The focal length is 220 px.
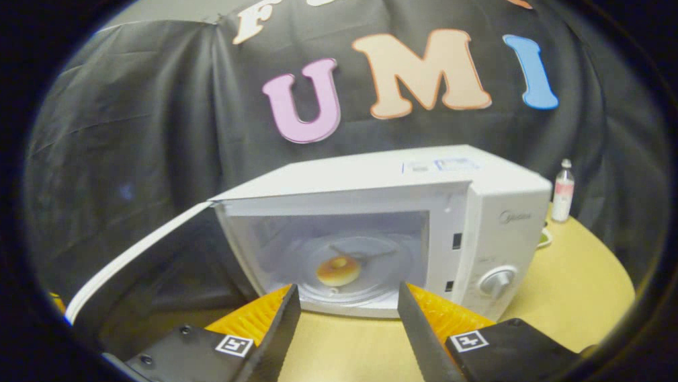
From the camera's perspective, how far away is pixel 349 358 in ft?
0.714

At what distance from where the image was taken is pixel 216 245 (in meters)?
0.258

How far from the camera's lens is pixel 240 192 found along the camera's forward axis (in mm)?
290

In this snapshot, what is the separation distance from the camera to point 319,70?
0.594 metres

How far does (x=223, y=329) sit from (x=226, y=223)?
0.229 m

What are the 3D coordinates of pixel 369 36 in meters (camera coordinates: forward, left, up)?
(0.502, -0.089, 0.546)

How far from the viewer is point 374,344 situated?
0.239 meters

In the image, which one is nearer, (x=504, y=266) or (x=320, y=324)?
(x=504, y=266)

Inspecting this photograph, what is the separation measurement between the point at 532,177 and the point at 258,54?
88.1cm

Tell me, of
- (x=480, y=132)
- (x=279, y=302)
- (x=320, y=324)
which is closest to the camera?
(x=279, y=302)

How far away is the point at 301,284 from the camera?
34.1 cm

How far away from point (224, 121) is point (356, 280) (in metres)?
0.763

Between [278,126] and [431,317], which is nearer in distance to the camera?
[431,317]

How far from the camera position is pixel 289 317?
0.104 metres

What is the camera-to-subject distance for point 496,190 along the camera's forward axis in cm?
15.0

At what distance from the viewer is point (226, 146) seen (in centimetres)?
73.6

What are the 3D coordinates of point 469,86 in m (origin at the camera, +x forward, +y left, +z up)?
(0.469, -0.370, 0.347)

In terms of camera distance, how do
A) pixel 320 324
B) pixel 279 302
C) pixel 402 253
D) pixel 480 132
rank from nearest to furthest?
pixel 279 302 < pixel 320 324 < pixel 402 253 < pixel 480 132

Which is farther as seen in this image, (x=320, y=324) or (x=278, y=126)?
(x=278, y=126)

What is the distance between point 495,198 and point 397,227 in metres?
0.326

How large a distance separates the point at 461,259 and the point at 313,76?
0.686m

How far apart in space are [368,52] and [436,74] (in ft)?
0.710

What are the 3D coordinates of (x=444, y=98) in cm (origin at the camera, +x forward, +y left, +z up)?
(51.2, -29.7, 30.3)
